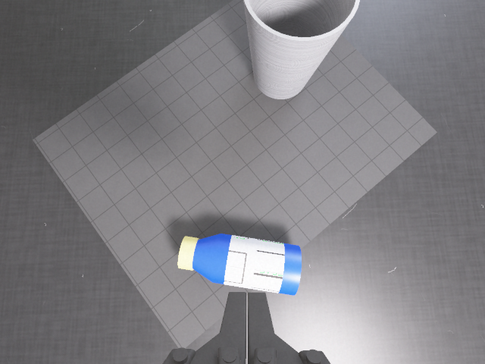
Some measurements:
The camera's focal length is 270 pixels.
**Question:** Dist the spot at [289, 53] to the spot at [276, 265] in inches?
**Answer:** Approx. 7 in

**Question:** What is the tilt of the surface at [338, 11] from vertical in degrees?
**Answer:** Approx. 7 deg

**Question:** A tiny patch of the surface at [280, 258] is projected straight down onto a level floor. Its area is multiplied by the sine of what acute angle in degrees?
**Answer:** Approx. 66 deg

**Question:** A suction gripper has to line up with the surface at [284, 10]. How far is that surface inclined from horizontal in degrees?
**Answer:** Approx. 83 deg

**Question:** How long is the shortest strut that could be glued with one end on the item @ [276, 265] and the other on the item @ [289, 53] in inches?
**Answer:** Approx. 6 in

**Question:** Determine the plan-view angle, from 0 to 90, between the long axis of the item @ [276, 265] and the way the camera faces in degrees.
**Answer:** Approx. 82 deg

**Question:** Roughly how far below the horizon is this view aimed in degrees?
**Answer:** Approx. 80 deg

